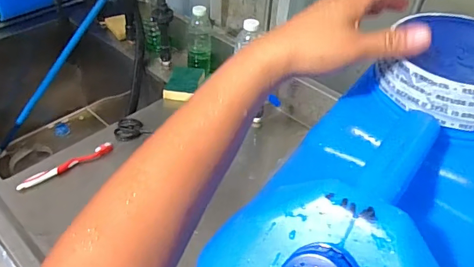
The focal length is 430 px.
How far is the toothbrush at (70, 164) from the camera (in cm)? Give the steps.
Edge pixels: (15, 189), (113, 145)
Physical size across the line of sight ≈ 20.5 cm
Size in the image = sqrt((113 - 15)^2 + (189 - 145)^2) = 107 px
Distance from the camera = focal length * physical size / size in the image = 430 * 20.5 / 107 = 82.4 cm
